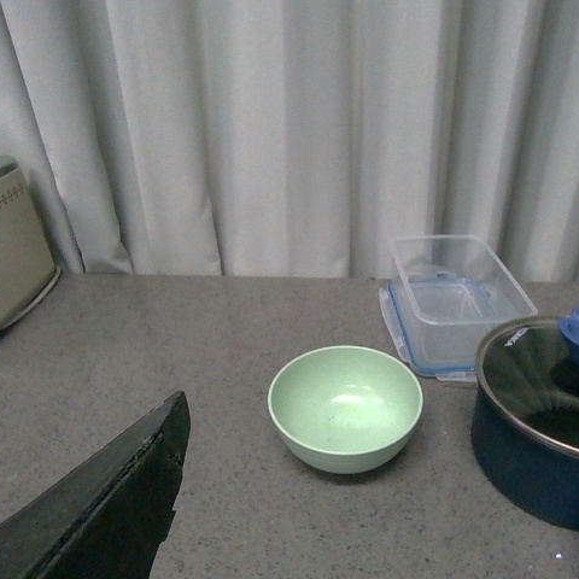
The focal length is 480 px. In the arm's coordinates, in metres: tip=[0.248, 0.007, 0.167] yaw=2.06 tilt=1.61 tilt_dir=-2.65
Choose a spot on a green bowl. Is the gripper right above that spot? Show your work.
Green bowl: pixel (345, 403)
Spot straight below the gripper: below the picture
Gap right in the picture ≈ -0.011 m
Gap up in the picture ≈ 0.297 m
Picture right, in the arm's axes = (cos(yaw), sin(yaw)) = (cos(2.06), sin(2.06)) = (-0.470, 0.883)
Picture up, in the arm's axes = (-sin(yaw), cos(yaw)) = (-0.883, -0.470)
Move = gap right × picture right + gap up × picture up = -0.011 × (-0.470, 0.883) + 0.297 × (-0.883, -0.470) = (-0.257, -0.149) m
New position = tip + move = (0.248, 0.007) + (-0.257, -0.149) = (-0.009, -0.142) m
Length of the move = √((-0.257)² + (-0.149)²) = 0.297 m
Lined up (within 0.02 m)? 0.297 ≥ 0.02, so no
